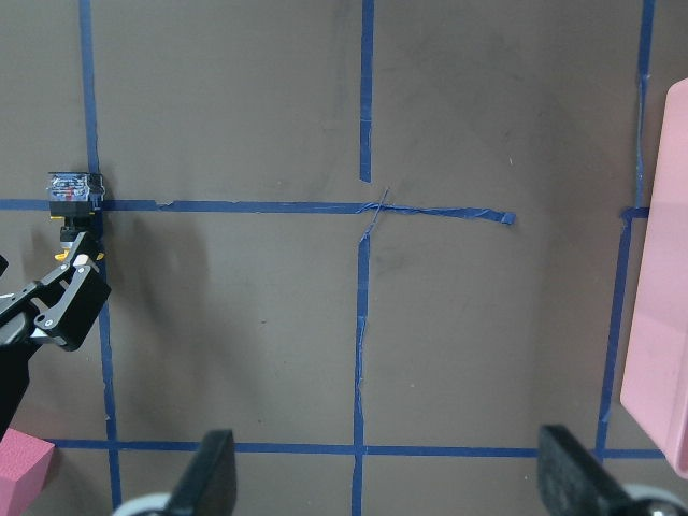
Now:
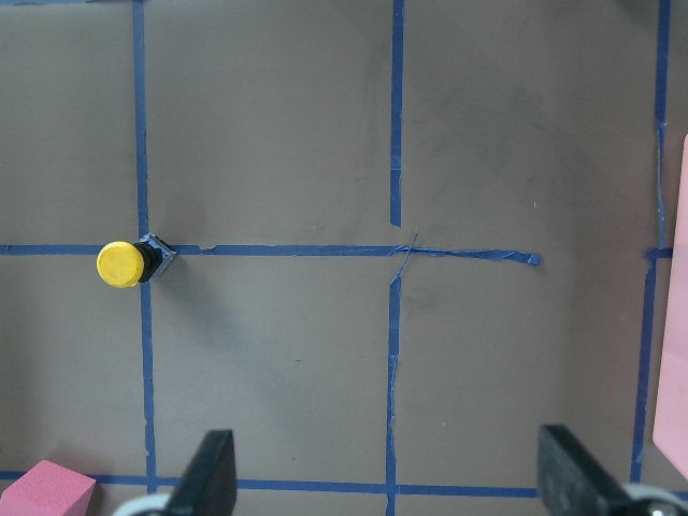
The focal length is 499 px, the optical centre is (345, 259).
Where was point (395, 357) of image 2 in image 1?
[363, 318]
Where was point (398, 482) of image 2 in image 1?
[365, 443]
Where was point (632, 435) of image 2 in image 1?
[600, 396]
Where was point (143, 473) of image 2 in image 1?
[104, 437]
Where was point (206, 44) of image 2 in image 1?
out of view
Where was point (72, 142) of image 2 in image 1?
[13, 86]
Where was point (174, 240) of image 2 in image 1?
[129, 195]
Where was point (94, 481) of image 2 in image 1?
[52, 445]
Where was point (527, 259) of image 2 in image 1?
[501, 218]
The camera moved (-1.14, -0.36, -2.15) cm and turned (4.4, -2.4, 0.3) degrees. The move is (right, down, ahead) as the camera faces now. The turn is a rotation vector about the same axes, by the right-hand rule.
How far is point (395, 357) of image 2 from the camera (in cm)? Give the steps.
Match in image 1: (363, 318)
Lens distortion: small
Corrected for the turn = (363, 318) rotated by (-4.4, 2.4, -0.3) degrees = (385, 357)
Disparity in x = 385 - 395 = -10 px
Pixels from centre = 385 - 345 = 40 px
Depth = (focal length * move right - pixels from centre * move ahead) / disparity = (499 * (-1.14) - 40 * (-2.15)) / (-10) = (-568.86 - (-86)) / (-10) = -482.86 / (-10) = 48.3 cm
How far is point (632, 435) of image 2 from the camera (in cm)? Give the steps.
Match in image 1: (600, 396)
Lens distortion: small
Corrected for the turn = (600, 396) rotated by (-4.4, 2.4, -0.3) degrees = (635, 440)
Disparity in y = 440 - 435 = 5 px, too small to triangulate
Estimated depth ~ 47.5 cm
